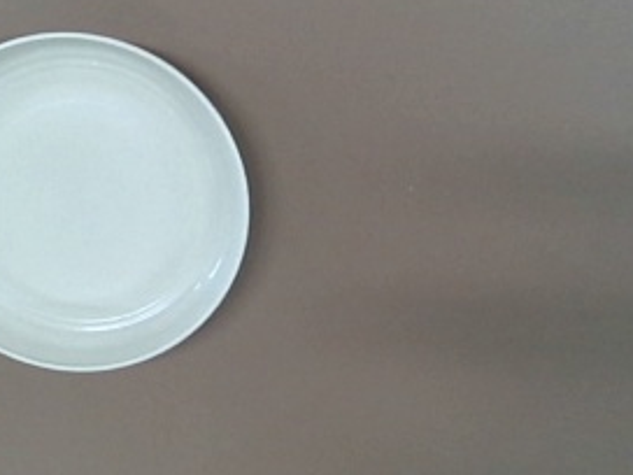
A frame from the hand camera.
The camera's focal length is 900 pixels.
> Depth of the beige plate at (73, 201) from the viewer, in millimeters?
517
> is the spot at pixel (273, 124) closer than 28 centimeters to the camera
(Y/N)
N
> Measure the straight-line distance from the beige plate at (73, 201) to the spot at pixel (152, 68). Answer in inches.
3.8
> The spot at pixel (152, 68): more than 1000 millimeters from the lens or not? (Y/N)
N
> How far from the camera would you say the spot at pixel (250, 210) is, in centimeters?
52.9
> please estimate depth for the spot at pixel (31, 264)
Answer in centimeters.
52.7
